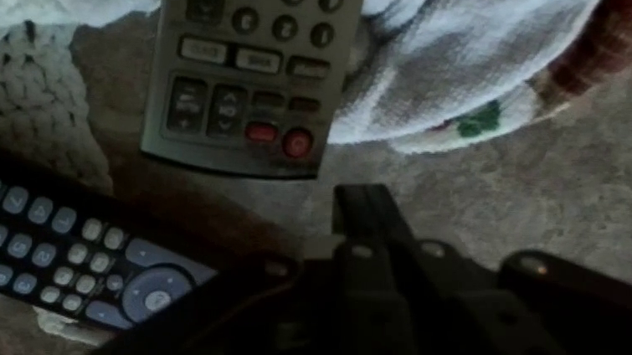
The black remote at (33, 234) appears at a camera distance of 20 cm.
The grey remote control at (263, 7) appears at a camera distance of 14 cm.
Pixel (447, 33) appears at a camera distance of 18 cm.
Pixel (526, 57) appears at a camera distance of 18 cm.
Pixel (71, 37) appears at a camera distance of 19 cm.
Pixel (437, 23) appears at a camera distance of 18 cm.
